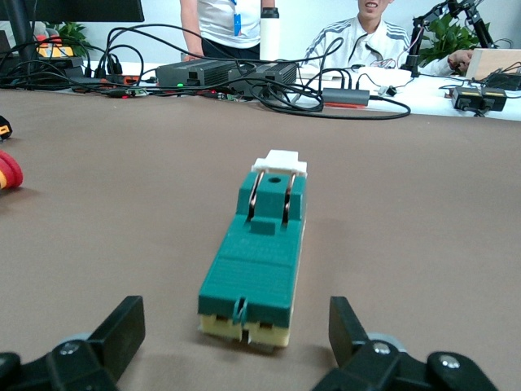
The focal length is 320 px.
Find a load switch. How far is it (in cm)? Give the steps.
Pixel: (256, 261)
Edges: (222, 242), (300, 252)
Span in the image = √((300 - 222)² + (252 - 242)²) = 79 px
Real span ≈ 4.4 cm
Distance from the camera = focal length × real span / span in the image = 320 × 4.4 / 79 = 17.8 cm
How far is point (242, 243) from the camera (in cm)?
17.5
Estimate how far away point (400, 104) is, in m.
0.61
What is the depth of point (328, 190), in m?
0.30
